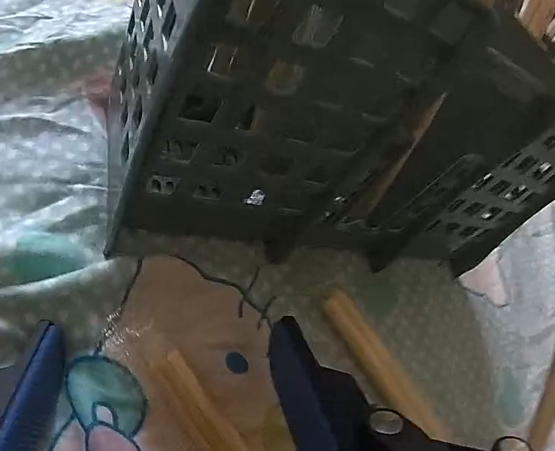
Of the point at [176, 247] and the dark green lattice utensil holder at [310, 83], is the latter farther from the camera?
No.
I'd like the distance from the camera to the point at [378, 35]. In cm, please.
9.0 cm.
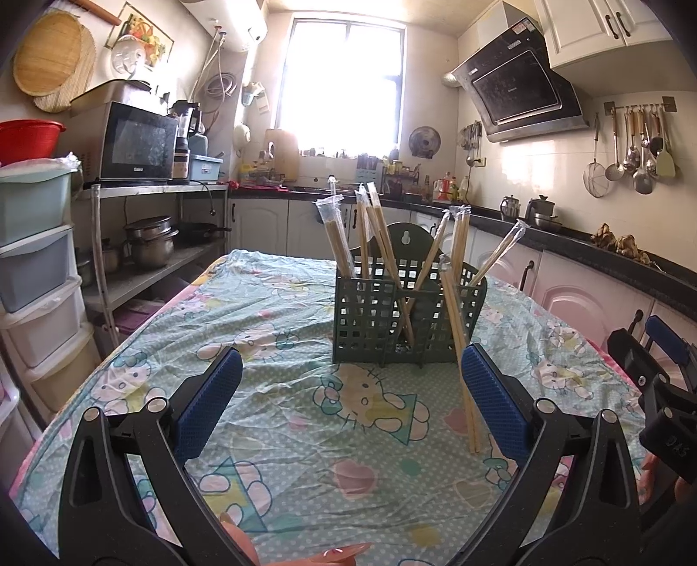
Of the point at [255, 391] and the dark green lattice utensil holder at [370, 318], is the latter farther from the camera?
Yes.
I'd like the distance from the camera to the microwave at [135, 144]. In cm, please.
61.1 cm.
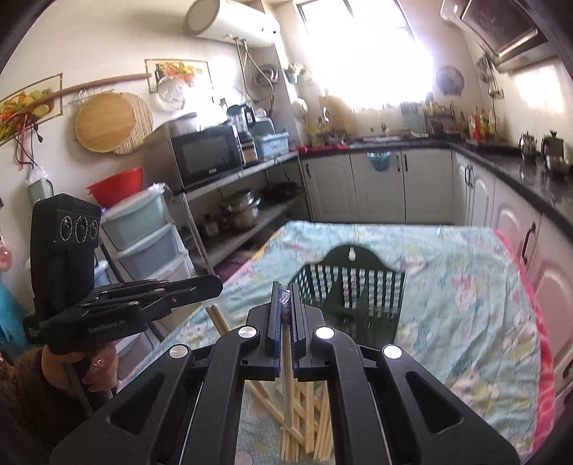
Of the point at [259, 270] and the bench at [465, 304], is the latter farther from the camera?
No.
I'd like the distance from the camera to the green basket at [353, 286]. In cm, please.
34.6 cm.
